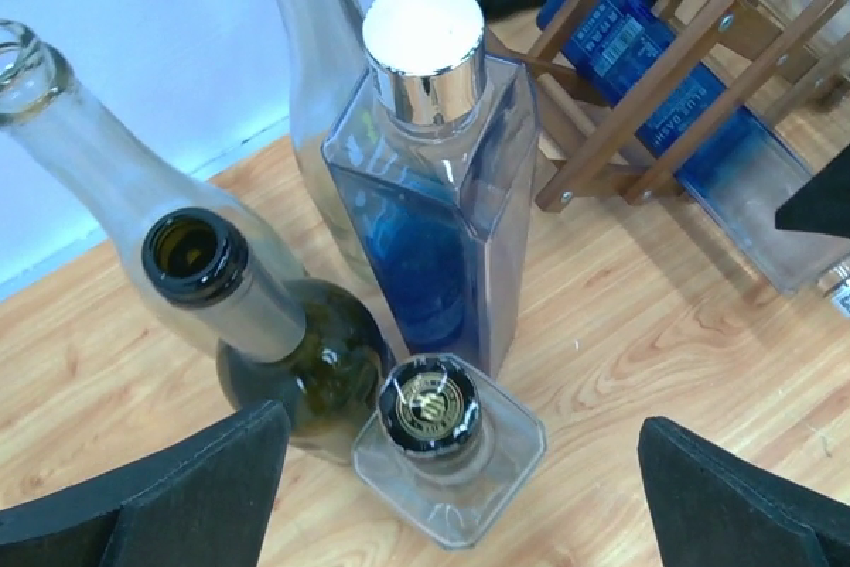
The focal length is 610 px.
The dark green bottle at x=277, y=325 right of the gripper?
No
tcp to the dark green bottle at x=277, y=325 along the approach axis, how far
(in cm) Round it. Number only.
6
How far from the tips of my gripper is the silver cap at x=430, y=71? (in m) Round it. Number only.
0.09
